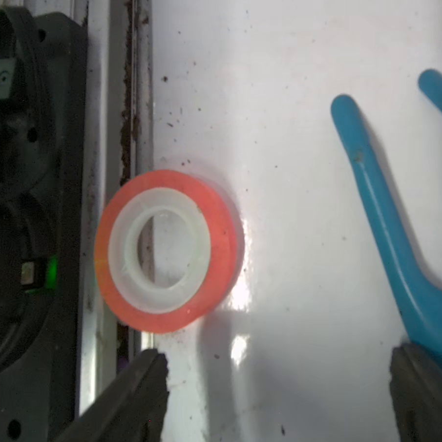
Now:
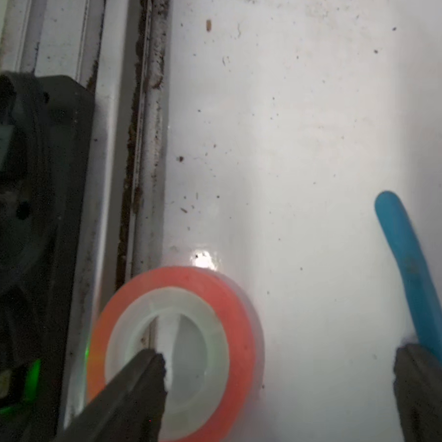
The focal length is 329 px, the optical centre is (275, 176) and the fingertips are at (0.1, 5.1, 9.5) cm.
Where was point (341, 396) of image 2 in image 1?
[314, 274]
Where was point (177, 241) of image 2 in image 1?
[165, 152]
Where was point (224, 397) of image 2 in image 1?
[207, 276]
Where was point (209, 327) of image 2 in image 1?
[193, 221]
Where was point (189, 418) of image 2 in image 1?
[179, 294]
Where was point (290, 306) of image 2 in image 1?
[267, 200]
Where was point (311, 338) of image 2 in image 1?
[285, 226]
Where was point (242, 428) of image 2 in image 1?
[226, 303]
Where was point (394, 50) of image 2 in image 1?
out of view
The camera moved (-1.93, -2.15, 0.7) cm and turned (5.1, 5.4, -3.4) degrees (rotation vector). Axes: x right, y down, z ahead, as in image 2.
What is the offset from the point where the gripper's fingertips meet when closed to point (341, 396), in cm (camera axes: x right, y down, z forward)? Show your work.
In image 1: (314, 274)
Lens distortion: small
Without the rotation = (314, 274) rotated by (-5.1, -5.4, 3.4) degrees = (277, 307)
Shift in y = 307 - 396 = -89 px
Pixels from centre = 307 - 176 = 131 px
Depth = (focal length * move down - pixels from centre * move ahead) / shift = (329 * (-2.15) - 131 * 0.7) / (-89) = (-707.35 - 91.7) / (-89) = -799.05 / (-89) = 9.0 cm
Right of the camera ~ 1.8 cm
Down from the camera ~ 5.6 cm
Offset = (right, down, depth) - fingertips = (1.8, 5.6, 9.0) - (0.1, 5.1, 9.5) = (1.7, 0.5, -0.5) cm
Between the fingers? yes
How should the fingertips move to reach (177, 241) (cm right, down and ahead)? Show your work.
In image 1: (165, 152)
Lens distortion: small, but non-square pixels can throw off triangulation
Estimated depth ~ 11.5 cm
Right of the camera ~ -3.5 cm
Down from the camera ~ 2.1 cm
Offset = (right, down, depth) - fingertips = (-3.5, 2.1, 11.5) - (0.1, 5.1, 9.5) = (-3.6, -3.0, 2.0) cm
Between the fingers? no
